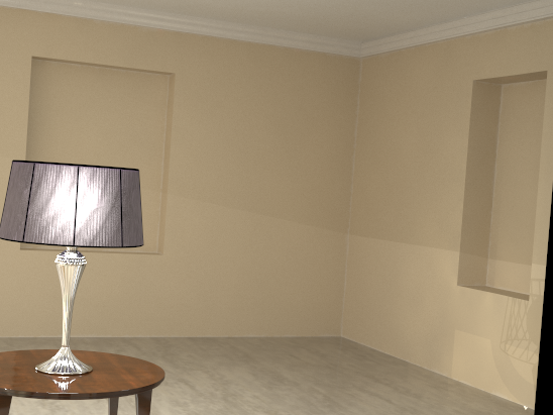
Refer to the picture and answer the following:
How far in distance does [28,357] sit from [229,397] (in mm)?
1945

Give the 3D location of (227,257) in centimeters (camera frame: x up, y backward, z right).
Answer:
(-38, -678, -37)

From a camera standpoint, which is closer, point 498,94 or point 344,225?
point 498,94

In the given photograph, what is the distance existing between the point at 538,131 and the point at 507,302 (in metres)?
1.08

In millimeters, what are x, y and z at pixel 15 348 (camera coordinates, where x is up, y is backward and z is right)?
(-917, -5761, -1692)

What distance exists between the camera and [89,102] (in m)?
6.43

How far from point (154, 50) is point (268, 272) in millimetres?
1885

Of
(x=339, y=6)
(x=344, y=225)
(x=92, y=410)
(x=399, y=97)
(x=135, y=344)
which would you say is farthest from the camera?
(x=344, y=225)

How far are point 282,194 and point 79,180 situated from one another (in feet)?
13.9

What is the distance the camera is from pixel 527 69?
534 centimetres

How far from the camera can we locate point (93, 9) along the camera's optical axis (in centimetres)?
624

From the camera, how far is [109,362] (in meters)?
3.11

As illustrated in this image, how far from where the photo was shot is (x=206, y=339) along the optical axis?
21.7 ft

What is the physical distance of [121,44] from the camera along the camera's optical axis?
6.36 metres

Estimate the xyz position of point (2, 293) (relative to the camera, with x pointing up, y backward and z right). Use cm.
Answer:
(-59, -611, -188)

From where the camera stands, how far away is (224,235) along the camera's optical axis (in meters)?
6.76

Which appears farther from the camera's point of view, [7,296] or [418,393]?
[7,296]

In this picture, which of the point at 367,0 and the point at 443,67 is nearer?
the point at 367,0

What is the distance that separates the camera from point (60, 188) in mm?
2738

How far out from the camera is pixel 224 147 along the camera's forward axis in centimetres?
672

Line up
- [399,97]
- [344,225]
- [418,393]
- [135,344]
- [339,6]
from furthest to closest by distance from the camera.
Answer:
[344,225], [399,97], [135,344], [339,6], [418,393]

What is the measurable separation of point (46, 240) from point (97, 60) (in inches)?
150

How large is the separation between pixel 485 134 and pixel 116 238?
144 inches
